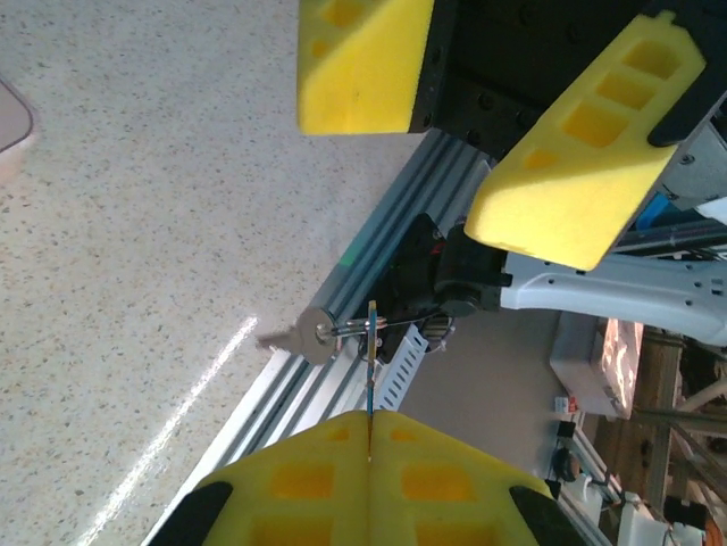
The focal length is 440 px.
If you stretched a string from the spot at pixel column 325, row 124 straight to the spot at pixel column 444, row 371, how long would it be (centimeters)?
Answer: Roughly 51.3 cm in a straight line.
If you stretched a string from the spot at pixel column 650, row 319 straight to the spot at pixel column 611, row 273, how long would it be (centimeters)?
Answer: Roughly 5.2 cm in a straight line.
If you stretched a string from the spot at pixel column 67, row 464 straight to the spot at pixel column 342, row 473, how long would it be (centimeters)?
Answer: Roughly 32.9 cm in a straight line.
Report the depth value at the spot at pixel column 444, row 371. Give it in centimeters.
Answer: 58.9 cm, roughly.
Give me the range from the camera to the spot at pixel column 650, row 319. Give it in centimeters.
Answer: It's 38.5 cm away.
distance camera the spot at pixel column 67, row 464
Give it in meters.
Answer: I'd estimate 0.304 m.
